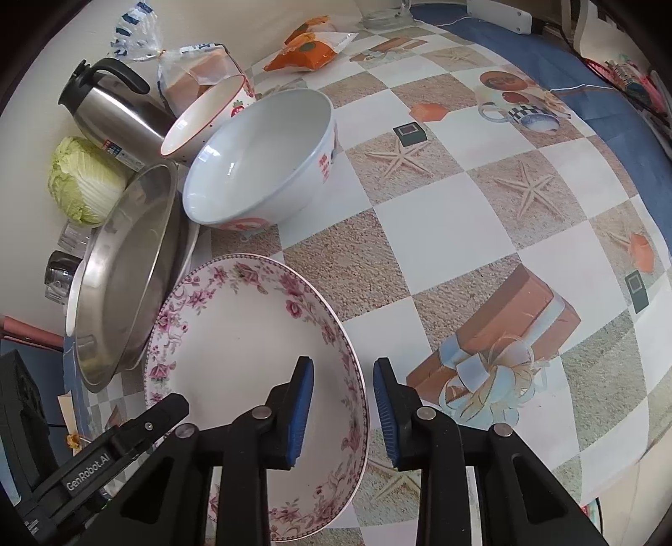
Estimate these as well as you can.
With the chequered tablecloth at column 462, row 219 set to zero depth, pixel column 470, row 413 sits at -0.025 m.
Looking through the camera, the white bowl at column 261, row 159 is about 0.173 m away.
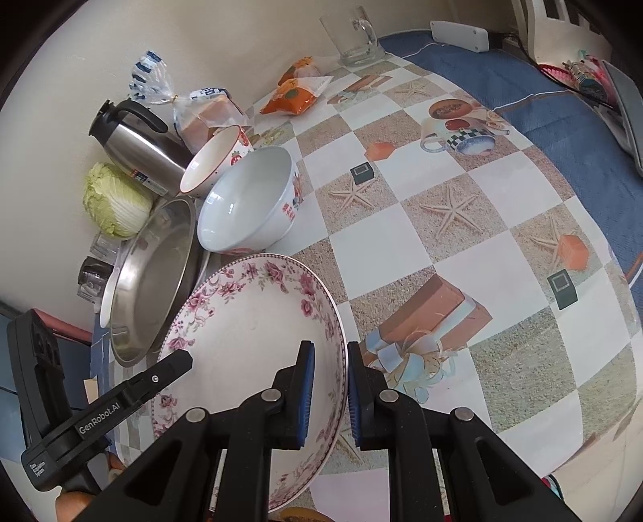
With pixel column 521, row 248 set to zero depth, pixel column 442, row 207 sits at 0.036 m.
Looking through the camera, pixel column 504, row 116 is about 0.160 m away.
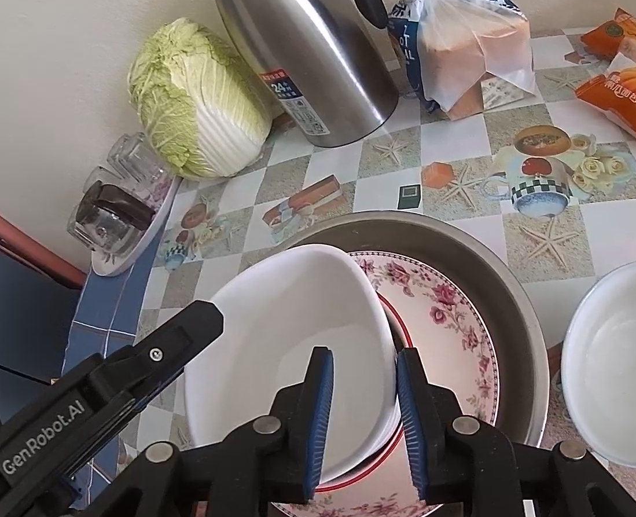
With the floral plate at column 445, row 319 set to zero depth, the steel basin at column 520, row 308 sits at -0.037 m.
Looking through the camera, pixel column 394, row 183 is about 0.318 m away.
